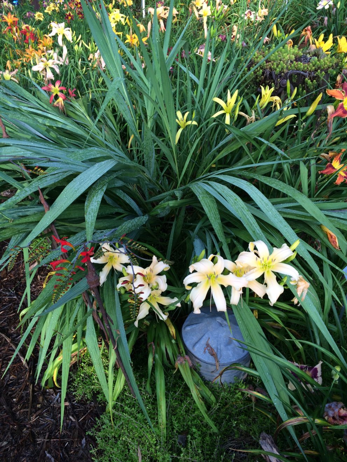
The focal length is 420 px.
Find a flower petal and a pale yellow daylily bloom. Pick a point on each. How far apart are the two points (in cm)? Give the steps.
Flower petal: at (272, 287), depth ≈ 108.9 cm
Pale yellow daylily bloom: at (268, 266), depth ≈ 109.8 cm
Difference across the image ≈ 5.4 cm
Depth difference = 109.8 − 108.9 = 0.9 cm
Total distance = √(difference across the image² + depth difference²) = √(5.4² + 0.9²) = 5.5 cm
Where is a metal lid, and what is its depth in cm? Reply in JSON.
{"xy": [213, 337], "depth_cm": 140.7}
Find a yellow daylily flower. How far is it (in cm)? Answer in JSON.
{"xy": [226, 105], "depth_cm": 152.8}
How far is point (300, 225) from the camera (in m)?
1.459
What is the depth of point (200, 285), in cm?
113.6
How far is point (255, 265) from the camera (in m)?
1.095
